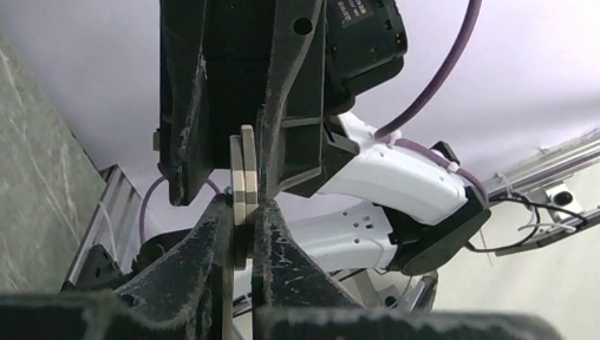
> Which is closer to where the photo was taken from, pixel (312, 18) or pixel (449, 119)?
Pixel (312, 18)
> What depth would a depth sensor at the camera report for pixel (79, 57)? Report lengths in centimeters.
68.6 cm
> What is the depth value of pixel (515, 36)? Report lengths in centimeters.
72.6 cm
> What's the as-the-crow-flies distance from pixel (449, 119) to pixel (79, 57)? Report lengths in centimeters.
54.6 cm
> Has pixel (578, 158) got more than 170 cm of space between it and the camera? Write 1 for yes and 0 for no.
0
> From where this photo was taken, how far away is pixel (541, 276)? Report lengths in centimeters.
98.4 cm
> Give me the depth of pixel (519, 105). Report lengths in centimeters.
78.0 cm
> need distance pixel (519, 105) to pixel (515, 36)
Report lengths in centimeters.
11.0 cm
